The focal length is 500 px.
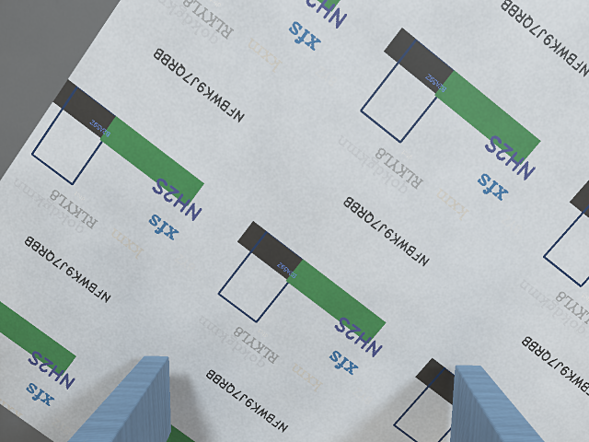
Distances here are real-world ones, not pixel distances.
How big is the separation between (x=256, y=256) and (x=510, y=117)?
76 millimetres

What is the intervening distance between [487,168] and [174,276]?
0.090m

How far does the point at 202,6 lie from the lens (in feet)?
0.421

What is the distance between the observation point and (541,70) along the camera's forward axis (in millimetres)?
128

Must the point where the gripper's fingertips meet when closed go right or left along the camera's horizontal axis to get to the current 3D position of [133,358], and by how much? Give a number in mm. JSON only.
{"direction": "left", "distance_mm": 50}

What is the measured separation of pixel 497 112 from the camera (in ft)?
0.426

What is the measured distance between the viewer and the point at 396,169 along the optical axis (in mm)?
133

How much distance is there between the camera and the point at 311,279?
139 mm

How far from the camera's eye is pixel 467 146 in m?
0.131

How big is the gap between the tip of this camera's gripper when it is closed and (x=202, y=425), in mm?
36

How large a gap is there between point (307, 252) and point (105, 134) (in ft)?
0.207

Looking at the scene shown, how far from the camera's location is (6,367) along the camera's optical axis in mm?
146

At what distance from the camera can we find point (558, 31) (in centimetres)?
12.6

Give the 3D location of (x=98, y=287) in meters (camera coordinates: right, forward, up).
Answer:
(-0.055, 0.141, -0.019)

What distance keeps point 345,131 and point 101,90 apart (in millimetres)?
65

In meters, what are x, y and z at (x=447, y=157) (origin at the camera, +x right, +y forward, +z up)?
(0.040, 0.132, 0.017)

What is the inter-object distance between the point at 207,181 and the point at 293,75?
3.6 centimetres

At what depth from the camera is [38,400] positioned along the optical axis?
0.147 m

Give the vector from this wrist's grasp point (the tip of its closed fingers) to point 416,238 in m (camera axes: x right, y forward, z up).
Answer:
(0.029, 0.001, 0.043)

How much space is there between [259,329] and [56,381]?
0.202 feet

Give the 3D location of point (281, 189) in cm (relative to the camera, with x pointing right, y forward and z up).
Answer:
(-0.4, 13.5, 0.9)
